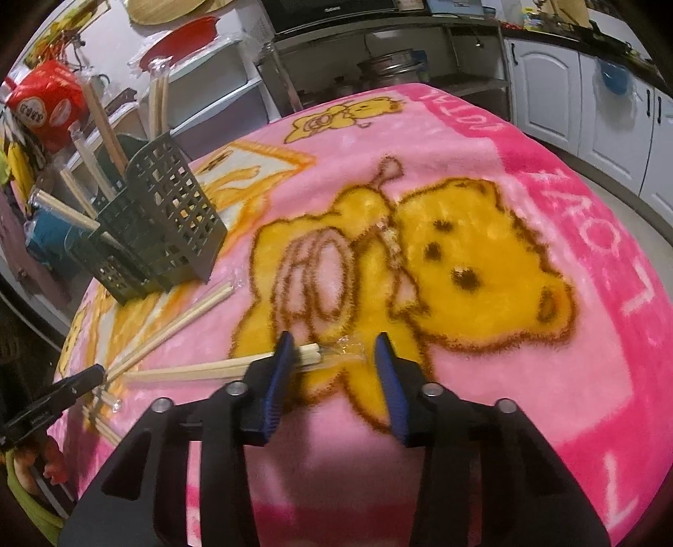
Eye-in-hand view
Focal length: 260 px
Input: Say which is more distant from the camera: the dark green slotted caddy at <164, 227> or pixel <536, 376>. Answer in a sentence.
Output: Between the dark green slotted caddy at <164, 227> and pixel <536, 376>, the more distant from the lens is the dark green slotted caddy at <164, 227>.
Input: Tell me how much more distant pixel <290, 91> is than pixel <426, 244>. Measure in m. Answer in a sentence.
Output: The range offset of pixel <290, 91> beyond pixel <426, 244> is 0.443 m.
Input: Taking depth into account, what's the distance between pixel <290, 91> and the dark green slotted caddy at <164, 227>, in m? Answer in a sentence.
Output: The Euclidean distance from pixel <290, 91> to the dark green slotted caddy at <164, 227> measures 0.654 m.
